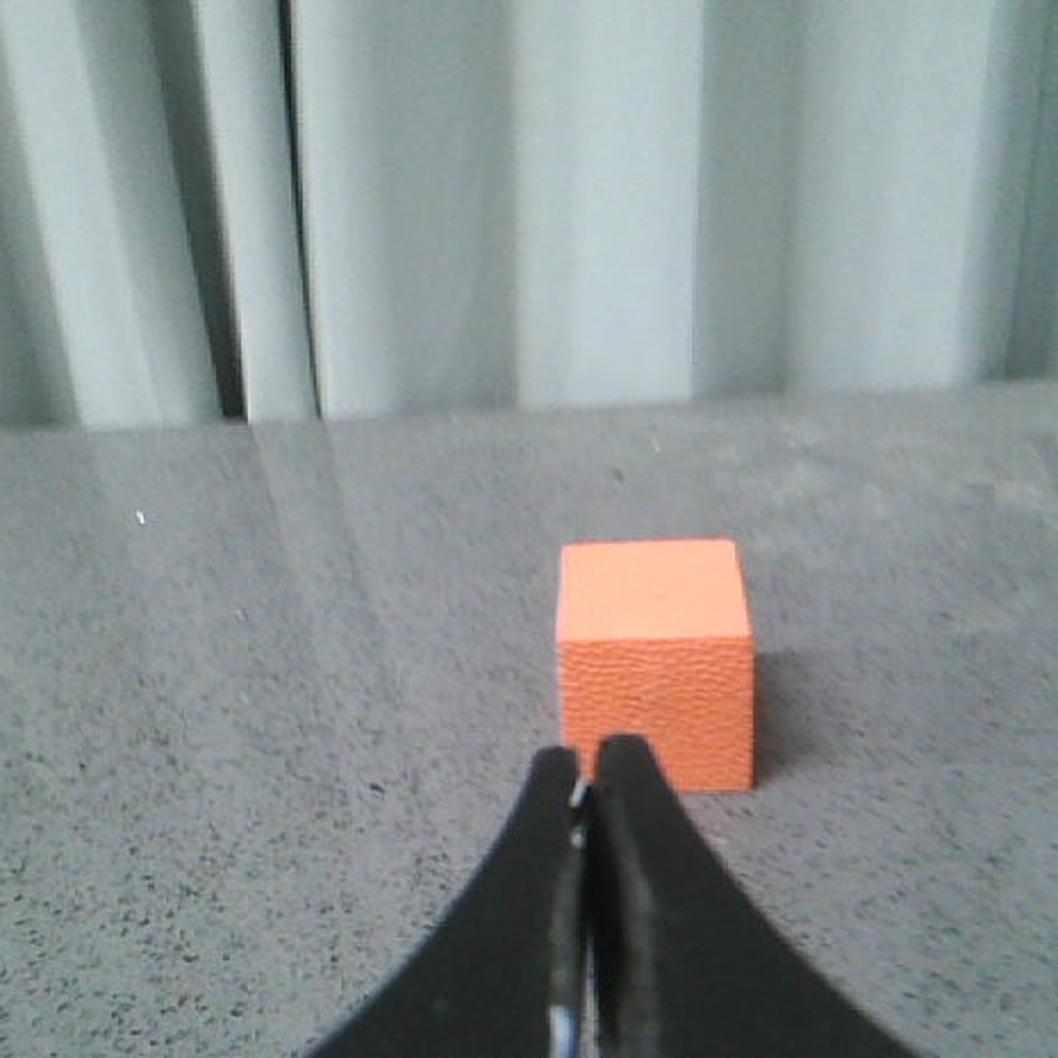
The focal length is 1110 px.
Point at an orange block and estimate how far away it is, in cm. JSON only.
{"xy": [656, 647], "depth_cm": 33.6}
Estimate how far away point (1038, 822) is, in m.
0.34
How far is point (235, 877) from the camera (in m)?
0.34
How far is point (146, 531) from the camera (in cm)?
58.7
